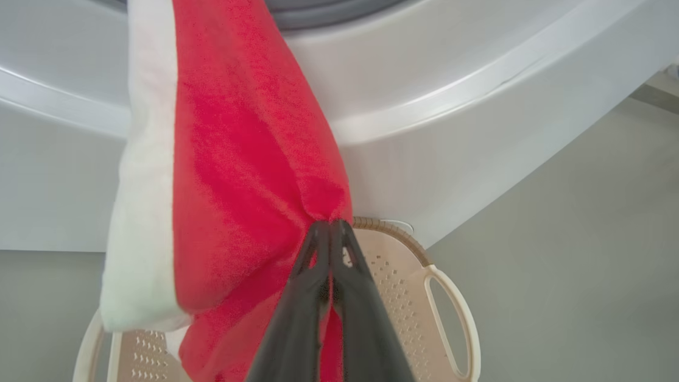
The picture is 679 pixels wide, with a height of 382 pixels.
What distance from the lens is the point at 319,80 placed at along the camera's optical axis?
183 millimetres

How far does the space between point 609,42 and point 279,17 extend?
0.18 m

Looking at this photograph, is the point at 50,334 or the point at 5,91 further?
the point at 50,334

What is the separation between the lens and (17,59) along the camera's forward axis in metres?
0.14

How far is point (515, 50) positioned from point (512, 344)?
0.47m

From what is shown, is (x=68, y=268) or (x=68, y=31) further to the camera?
(x=68, y=268)

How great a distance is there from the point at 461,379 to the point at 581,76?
0.810 feet

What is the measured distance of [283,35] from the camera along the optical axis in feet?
0.51

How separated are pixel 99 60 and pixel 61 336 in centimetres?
33.4

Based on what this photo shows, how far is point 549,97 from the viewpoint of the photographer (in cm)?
19.3

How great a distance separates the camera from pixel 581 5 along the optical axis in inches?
6.08

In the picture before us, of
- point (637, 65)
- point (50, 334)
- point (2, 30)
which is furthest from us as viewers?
point (50, 334)

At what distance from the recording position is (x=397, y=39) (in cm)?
16.5

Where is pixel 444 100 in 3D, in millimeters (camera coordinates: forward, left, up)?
(201, -71, 61)

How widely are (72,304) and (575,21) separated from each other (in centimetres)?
52.3

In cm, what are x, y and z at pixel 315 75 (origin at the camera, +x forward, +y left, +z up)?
(17.9, 1.5, 7.0)

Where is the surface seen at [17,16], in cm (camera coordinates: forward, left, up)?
(12.3, 15.3, 8.3)

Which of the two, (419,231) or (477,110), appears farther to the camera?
(419,231)

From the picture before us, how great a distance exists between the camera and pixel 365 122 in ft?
0.70

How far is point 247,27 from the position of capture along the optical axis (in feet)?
0.42

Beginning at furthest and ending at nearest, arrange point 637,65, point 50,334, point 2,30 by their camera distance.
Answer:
point 50,334 → point 637,65 → point 2,30

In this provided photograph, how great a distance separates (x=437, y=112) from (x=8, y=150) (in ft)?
0.94

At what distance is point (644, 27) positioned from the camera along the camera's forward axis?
0.15 m
